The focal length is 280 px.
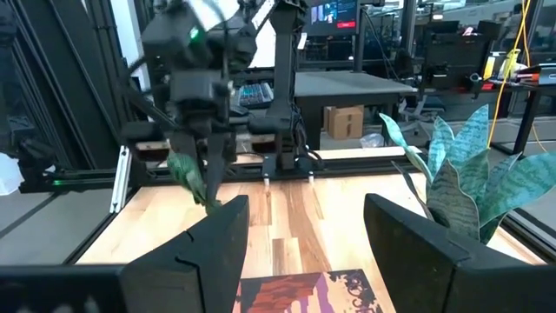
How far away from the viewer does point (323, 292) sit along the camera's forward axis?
37.1 centimetres

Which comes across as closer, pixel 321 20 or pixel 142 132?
pixel 142 132

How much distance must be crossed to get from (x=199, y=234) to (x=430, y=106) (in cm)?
375.7

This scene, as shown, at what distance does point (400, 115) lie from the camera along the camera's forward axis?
3.363m

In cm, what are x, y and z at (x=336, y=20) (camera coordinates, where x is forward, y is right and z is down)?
(105.7, 20.1, -51.2)

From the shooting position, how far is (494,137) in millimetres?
3197

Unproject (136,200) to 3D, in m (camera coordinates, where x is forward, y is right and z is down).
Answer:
(0.621, -0.326, 0.099)

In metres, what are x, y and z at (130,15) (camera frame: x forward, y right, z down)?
(3.117, -1.712, -1.576)

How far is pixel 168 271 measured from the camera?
0.045 m

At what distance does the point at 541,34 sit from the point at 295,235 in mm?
4543

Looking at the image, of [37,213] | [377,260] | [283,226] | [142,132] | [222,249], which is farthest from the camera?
[37,213]

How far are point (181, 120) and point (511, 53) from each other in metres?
3.089

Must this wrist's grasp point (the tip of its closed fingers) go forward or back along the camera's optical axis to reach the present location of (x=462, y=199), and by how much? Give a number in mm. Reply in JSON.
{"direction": "forward", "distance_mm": 143}

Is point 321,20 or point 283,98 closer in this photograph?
point 283,98

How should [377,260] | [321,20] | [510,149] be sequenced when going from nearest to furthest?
1. [377,260]
2. [321,20]
3. [510,149]

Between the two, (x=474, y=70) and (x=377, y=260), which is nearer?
(x=377, y=260)

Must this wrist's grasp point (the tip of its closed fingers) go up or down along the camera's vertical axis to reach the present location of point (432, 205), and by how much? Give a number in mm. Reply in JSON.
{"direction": "down", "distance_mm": 33}

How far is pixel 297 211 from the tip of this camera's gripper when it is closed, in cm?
46.1

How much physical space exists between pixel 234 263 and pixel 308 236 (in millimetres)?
422

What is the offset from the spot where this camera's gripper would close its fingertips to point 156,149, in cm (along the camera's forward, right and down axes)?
(22.5, -16.2, -2.6)

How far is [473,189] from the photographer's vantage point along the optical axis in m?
0.290

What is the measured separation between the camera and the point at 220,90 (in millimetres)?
300

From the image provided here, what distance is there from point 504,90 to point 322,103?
7.117 ft

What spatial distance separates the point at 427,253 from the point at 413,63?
362.2 cm

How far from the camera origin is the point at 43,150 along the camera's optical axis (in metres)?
0.645

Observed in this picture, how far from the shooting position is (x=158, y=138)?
1.069 ft

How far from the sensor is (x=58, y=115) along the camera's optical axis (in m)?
2.353
